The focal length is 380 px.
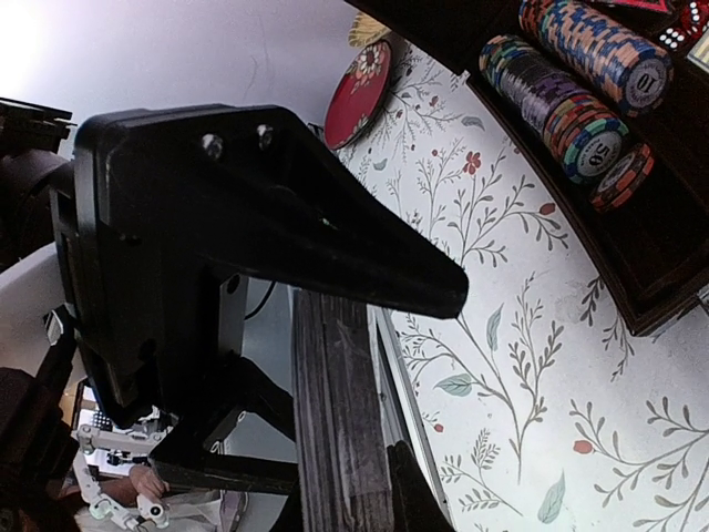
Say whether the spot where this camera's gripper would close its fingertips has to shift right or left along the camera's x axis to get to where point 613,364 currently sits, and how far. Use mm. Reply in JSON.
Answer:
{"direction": "right", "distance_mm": 120}

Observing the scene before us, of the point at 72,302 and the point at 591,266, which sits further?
the point at 591,266

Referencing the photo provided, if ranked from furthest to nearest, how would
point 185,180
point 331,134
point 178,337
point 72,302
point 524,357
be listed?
point 331,134
point 524,357
point 178,337
point 72,302
point 185,180

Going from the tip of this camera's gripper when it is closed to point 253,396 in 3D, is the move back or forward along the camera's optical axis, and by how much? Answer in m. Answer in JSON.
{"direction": "forward", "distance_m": 0.054}

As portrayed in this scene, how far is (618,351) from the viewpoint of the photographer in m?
0.145

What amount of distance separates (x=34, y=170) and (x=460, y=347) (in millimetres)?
251

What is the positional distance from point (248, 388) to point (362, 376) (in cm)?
9.2

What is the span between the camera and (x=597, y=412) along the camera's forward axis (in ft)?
0.476

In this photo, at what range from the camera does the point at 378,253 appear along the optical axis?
2.97 inches

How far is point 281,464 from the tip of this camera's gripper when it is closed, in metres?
0.044

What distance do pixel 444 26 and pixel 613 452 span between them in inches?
10.64

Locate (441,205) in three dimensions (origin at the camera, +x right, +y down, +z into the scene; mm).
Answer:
(66, -45, 286)

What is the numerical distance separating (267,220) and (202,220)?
1.2cm

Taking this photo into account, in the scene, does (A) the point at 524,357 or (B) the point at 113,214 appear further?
(A) the point at 524,357

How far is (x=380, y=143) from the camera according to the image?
0.397m

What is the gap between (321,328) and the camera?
0.082 metres

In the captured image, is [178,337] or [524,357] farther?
[524,357]

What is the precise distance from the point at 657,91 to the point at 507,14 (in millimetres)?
119

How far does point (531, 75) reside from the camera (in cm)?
17.2

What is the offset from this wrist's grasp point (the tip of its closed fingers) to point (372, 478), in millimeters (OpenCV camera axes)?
(2, -13, -31)

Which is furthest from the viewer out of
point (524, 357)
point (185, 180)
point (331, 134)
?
point (331, 134)

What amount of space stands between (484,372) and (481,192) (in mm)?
122

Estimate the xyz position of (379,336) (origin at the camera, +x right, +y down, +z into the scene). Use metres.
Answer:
(0.020, 0.062, 0.319)

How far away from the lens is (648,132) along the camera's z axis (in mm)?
133

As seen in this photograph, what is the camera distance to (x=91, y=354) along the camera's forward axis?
9.8cm

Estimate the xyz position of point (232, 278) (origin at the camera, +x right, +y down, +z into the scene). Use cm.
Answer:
(-4.5, 0.5, 13.3)

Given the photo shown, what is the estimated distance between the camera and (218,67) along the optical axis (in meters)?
0.527
